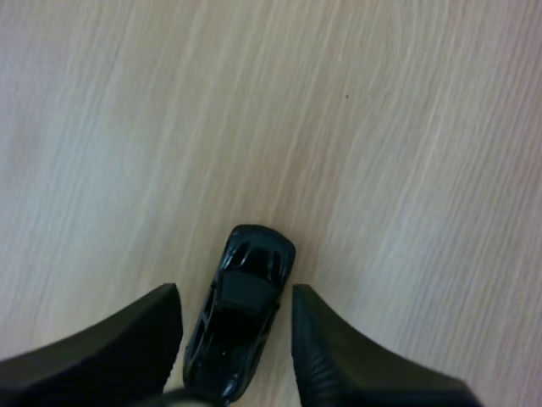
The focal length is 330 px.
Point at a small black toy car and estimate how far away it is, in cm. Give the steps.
Location: (240, 306)
Endpoints: (205, 300), (271, 326)
Apparent span = sqrt((271 - 205)^2 + (326 - 300)^2) = 71 px
Actual span ≈ 2.7 cm
Depth = focal length * actual span / apparent span = 330 * 2.7 / 71 = 12.5 cm
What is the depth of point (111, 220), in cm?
14.0
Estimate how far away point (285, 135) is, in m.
0.14
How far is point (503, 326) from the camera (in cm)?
14.3
